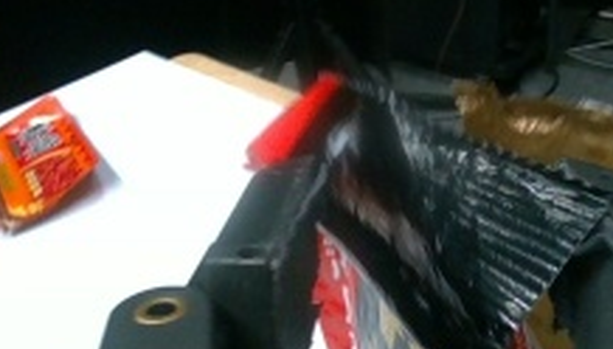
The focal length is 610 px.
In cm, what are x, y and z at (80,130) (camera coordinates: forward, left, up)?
(60.3, 21.1, 4.1)

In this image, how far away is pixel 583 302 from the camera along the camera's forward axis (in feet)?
0.272

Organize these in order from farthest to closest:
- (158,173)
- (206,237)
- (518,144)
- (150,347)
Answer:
1. (158,173)
2. (206,237)
3. (518,144)
4. (150,347)

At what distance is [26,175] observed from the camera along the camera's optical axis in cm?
55.7

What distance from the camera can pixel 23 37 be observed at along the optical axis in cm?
129.3

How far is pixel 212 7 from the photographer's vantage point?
1614 mm

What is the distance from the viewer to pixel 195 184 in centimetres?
52.0

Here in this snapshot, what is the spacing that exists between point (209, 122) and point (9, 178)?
0.177 meters

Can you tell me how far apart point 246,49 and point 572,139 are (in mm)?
1610

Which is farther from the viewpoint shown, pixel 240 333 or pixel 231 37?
pixel 231 37

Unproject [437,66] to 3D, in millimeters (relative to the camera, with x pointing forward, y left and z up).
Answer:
(1670, -365, 301)

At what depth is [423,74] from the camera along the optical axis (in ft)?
5.951

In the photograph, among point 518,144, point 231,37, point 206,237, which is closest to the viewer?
point 518,144

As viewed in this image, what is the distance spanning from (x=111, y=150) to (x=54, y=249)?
0.134 metres

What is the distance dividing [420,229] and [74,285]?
400mm

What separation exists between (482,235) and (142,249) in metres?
0.408

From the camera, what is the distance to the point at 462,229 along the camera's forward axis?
8.6 centimetres

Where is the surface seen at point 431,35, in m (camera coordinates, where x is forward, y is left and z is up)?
(1.607, -0.336, 0.371)

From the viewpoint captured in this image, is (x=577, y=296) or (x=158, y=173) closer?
(x=577, y=296)

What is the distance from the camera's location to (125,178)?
0.547 m

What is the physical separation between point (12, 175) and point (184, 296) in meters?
0.541

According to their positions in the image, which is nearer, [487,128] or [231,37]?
[487,128]

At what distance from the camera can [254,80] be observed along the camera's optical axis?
0.701 meters
